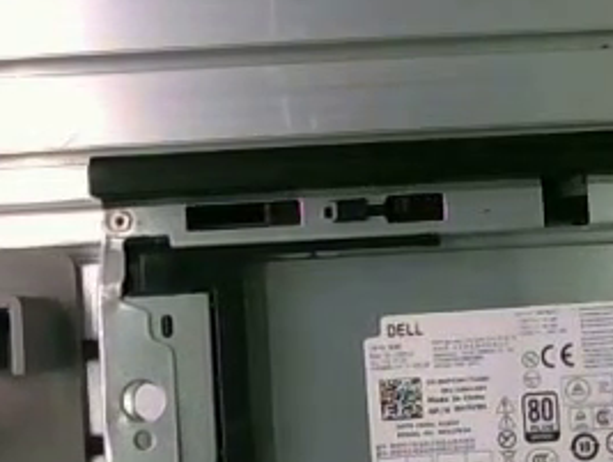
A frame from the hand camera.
1. How much farther than the point at <414, 394> is the point at <92, 447> from the camera? Tell me briefly.
About 0.158m.
2. What's the straight distance from the point at <439, 242> over to the point at <189, 274>? Tell me briefly.
The distance is about 0.060m.
3. I want to know how far the point at <189, 274> is from the camera. Tell me briefly.
0.214m from the camera.
4. For the log: distance between the point at <359, 318> and the point at <577, 54>? Tell me briefly.
0.219m
5. Depth of the point at <159, 77> from the viewer? Tell me briefly.
0.389m or so.
